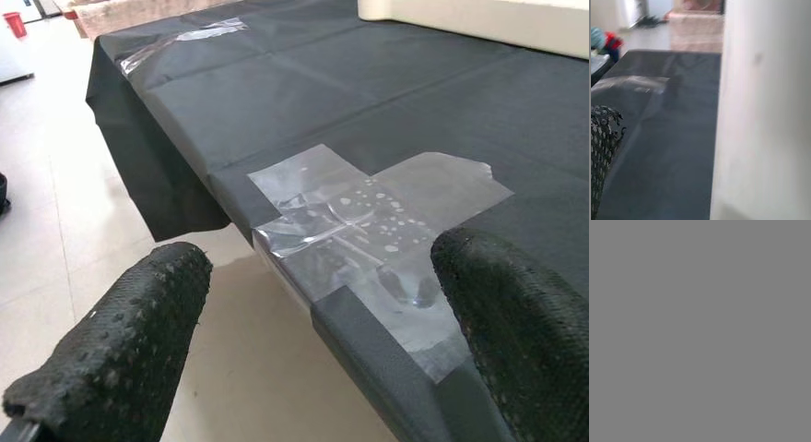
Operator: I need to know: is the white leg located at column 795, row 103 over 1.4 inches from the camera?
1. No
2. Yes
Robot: 2
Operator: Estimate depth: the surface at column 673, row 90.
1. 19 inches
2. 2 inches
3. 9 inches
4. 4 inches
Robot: 1
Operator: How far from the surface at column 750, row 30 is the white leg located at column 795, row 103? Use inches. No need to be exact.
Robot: 1 inch
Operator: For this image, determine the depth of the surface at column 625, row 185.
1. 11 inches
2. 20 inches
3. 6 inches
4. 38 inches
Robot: 1
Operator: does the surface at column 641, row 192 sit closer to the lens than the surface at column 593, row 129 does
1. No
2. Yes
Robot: 1
